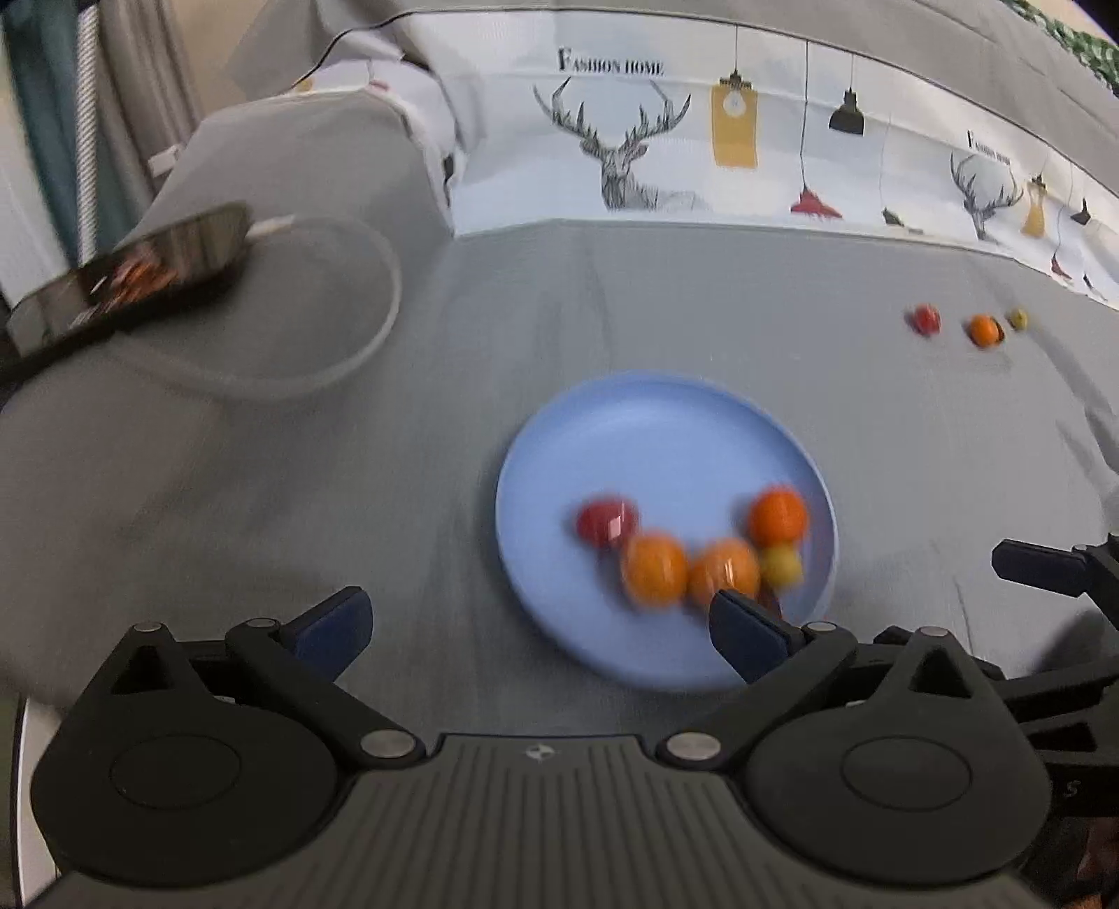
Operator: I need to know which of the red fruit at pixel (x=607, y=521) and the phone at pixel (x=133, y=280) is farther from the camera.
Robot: Probably the red fruit.
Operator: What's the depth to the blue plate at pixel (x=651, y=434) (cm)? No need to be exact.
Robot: I'd say 33 cm.
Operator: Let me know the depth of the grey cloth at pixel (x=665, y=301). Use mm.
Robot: About 426 mm from the camera.
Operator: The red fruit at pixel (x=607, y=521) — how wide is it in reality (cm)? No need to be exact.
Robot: That'd be about 4 cm.
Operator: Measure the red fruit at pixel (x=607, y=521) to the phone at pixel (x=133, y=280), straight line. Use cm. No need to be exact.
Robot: Just about 27 cm.
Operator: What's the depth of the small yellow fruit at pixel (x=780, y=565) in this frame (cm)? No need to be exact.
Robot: About 26 cm.
